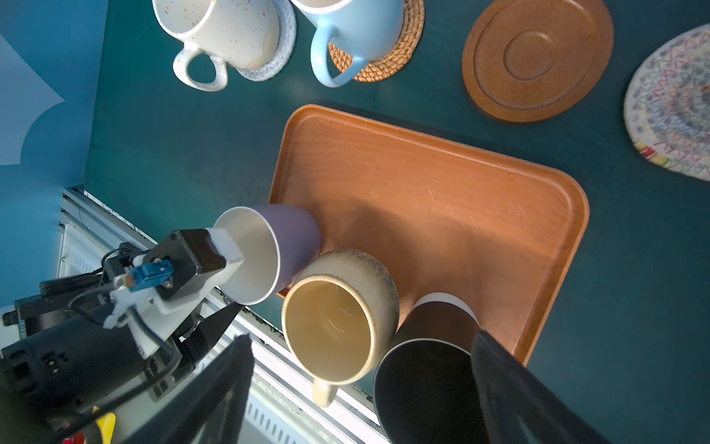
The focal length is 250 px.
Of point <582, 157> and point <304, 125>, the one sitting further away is point <304, 125>.
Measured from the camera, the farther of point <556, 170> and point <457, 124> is point <457, 124>.
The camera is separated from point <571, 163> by twenty-two centimetres.
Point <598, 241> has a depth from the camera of twenty-one centimetres.
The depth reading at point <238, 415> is eight centimetres.
